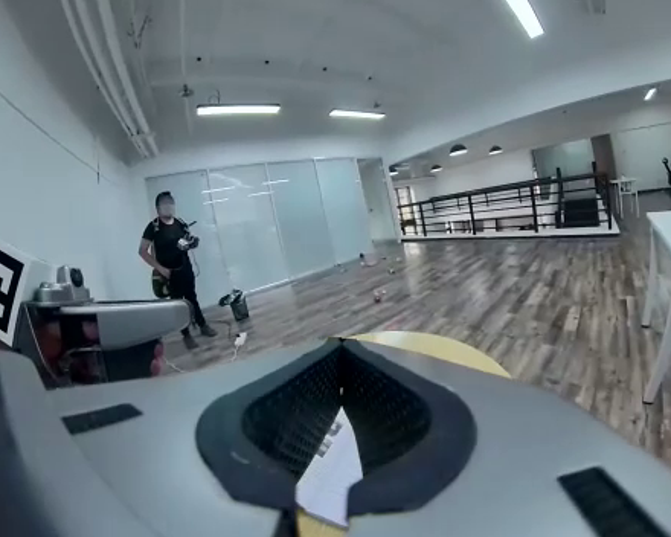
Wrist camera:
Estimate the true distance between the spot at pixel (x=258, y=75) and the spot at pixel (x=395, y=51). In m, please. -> around 2.359m
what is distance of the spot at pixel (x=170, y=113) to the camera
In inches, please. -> around 115.1in
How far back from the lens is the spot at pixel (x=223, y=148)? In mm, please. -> around 3572mm
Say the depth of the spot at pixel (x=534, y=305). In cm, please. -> around 163.7cm
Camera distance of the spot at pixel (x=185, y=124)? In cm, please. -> around 311.8cm
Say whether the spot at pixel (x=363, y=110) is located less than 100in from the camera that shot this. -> no
